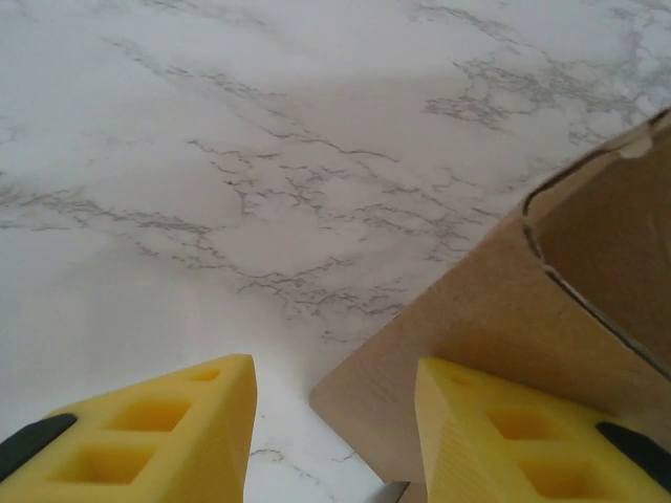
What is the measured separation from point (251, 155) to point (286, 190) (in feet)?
0.094

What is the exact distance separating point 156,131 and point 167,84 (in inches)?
1.30

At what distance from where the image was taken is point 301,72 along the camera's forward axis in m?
0.261

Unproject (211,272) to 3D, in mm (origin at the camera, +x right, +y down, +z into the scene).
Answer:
(-60, 11, 202)

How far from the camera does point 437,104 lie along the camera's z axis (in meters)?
0.281

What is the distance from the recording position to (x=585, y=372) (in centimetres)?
6.7

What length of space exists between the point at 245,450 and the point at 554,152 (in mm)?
294

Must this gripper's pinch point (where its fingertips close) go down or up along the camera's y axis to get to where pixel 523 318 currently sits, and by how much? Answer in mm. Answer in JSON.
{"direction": "up", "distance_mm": 18}

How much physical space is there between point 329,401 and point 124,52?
223mm

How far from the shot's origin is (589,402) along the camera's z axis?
0.229 feet

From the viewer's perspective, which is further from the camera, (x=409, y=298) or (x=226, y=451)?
(x=409, y=298)

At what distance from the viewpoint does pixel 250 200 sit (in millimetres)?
221

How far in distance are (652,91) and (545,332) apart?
1.317 feet

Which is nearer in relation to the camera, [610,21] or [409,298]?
[409,298]

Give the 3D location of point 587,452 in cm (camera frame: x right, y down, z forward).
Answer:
(3.6, 2.9, 5.8)

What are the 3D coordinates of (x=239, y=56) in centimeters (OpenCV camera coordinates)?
(-5.9, -12.1, 25.4)

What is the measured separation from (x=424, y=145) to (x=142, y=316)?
0.193 m

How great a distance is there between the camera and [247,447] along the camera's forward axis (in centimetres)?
9.0

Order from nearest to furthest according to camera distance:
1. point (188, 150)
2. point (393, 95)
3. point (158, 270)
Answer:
point (158, 270), point (188, 150), point (393, 95)

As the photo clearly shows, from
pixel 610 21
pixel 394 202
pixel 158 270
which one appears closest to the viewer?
pixel 158 270

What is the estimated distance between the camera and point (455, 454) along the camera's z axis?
68mm

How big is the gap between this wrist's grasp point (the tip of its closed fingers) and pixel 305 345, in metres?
0.108

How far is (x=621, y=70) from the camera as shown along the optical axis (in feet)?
1.149

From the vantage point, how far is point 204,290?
19.8 cm

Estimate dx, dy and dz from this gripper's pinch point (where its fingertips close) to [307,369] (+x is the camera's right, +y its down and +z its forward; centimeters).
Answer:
(-1.4, 2.8, 10.2)

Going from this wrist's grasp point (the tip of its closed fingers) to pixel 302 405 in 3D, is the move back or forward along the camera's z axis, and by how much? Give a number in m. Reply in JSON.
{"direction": "forward", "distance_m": 0.095}
